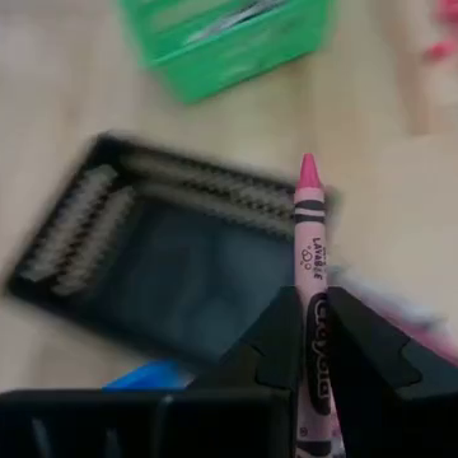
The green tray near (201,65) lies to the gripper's left.
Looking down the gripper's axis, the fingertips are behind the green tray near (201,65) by 23.1 cm.
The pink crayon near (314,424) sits 3.1 cm from the gripper's fingertips.
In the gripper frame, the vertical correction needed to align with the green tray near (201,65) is 6.5 cm up.
